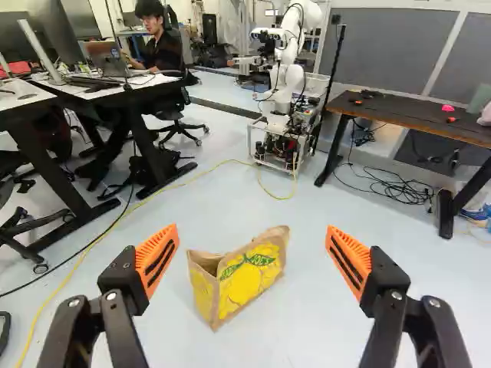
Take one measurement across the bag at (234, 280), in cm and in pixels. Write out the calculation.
Real span ≈ 43.1 cm
Edges: (193, 292), (283, 268)
Span in the image = √((283 - 193)² + (292 - 268)²) = 93 px
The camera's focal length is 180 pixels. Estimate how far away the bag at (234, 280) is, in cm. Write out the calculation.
Distance from the camera = focal length × real span / span in the image = 180 × 43.1 / 93 = 83.4 cm
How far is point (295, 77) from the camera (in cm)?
118.5
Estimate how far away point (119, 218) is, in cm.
125.8
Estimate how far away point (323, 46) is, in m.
1.49
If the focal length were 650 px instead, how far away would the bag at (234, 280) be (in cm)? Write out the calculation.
Distance from the camera = focal length × real span / span in the image = 650 × 43.1 / 93 = 301.2 cm
